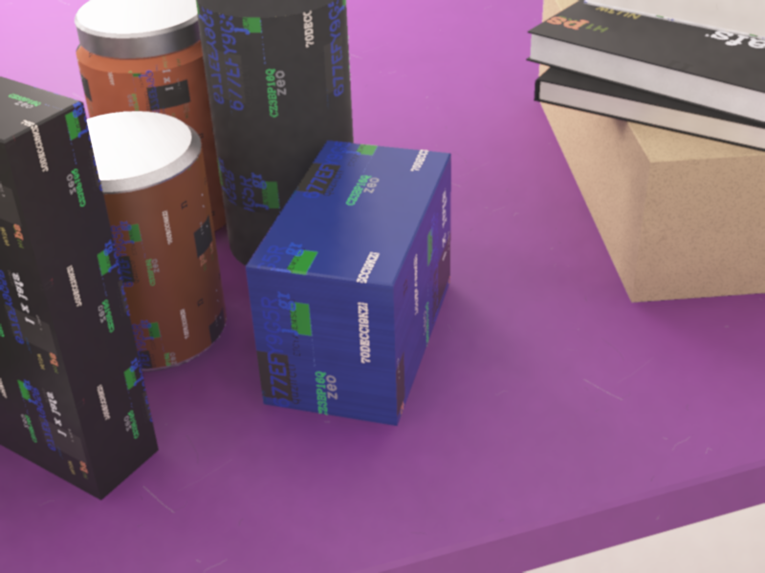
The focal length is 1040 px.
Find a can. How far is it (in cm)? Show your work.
Pixel: (162, 234)
Endpoints: (140, 112), (193, 357)
Size in the image = √((193 - 140)² + (357 - 112)²) = 251 px
Actual size ≈ 12.2 cm
Depth = focal length · actual size / size in the image = 1040 · 12.2 / 251 = 50.5 cm
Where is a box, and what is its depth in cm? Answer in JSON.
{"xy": [353, 281], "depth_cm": 43.9}
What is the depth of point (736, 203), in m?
0.522
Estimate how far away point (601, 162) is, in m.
0.592
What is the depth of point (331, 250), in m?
0.456
